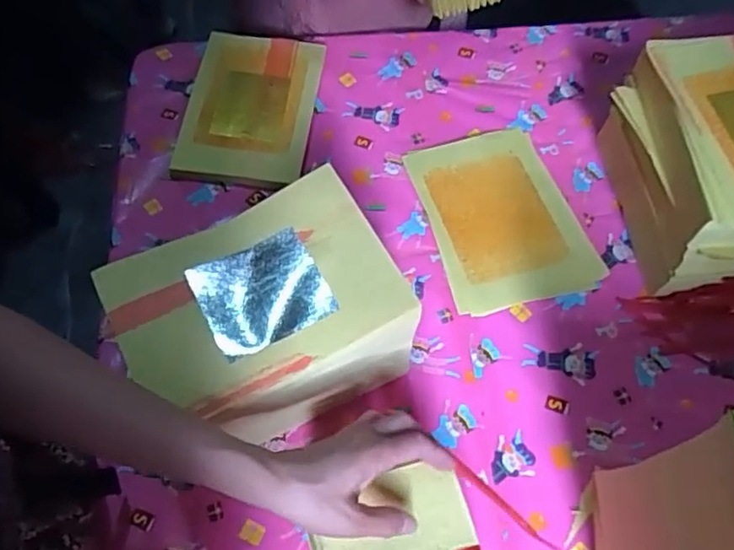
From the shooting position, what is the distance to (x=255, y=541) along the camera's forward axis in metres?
0.573

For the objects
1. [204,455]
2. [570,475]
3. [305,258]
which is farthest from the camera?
[570,475]

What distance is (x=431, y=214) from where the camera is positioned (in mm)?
738

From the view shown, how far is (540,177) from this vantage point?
2.506 feet

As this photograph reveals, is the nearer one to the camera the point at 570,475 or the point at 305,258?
the point at 305,258

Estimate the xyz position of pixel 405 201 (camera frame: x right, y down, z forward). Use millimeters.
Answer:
(47, -90, 747)

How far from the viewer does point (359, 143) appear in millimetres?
776

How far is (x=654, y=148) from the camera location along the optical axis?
66.3 cm

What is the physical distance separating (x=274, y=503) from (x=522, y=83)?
644mm

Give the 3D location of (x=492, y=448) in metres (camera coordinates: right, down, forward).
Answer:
(0.126, 0.174, 0.621)

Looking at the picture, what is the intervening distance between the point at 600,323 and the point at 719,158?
0.202 m

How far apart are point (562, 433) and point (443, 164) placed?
345 mm

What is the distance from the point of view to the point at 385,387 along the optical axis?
0.645 meters

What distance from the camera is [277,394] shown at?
48.8cm

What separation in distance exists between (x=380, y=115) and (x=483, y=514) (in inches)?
19.41

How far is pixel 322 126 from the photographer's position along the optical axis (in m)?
0.798

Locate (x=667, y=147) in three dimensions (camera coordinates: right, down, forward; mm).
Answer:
(309, -132, 645)

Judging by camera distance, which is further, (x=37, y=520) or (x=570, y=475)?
(x=570, y=475)

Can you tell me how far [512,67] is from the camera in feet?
2.737

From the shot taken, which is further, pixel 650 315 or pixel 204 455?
pixel 650 315

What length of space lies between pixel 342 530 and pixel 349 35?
67.7 cm

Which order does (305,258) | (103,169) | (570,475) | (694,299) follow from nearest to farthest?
1. (305,258)
2. (570,475)
3. (694,299)
4. (103,169)

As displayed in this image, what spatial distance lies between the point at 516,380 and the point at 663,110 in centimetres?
31.6
